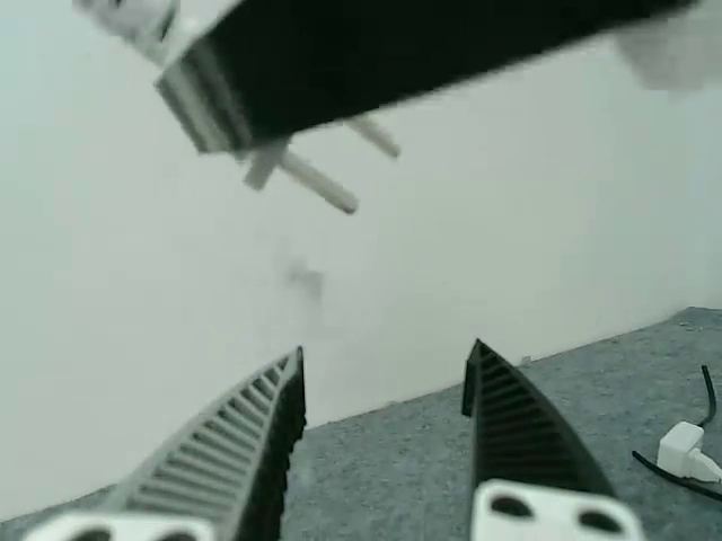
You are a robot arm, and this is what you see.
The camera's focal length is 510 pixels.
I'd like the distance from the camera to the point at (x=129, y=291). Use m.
0.483 m
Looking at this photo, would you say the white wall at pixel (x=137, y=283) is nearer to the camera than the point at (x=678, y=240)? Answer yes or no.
yes
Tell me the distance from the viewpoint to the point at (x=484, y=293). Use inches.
24.2 in
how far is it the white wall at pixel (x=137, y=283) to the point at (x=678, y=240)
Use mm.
701 mm
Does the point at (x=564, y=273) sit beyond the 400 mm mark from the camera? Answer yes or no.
yes
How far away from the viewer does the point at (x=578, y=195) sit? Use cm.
63.6 cm
